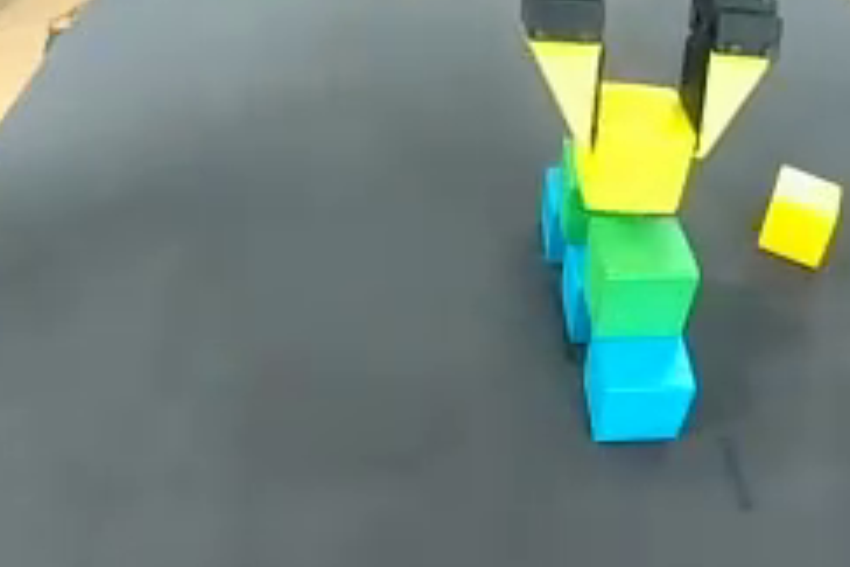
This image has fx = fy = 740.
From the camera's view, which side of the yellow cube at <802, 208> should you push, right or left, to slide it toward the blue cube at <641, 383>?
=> right
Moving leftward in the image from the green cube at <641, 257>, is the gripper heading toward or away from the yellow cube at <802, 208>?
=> away from
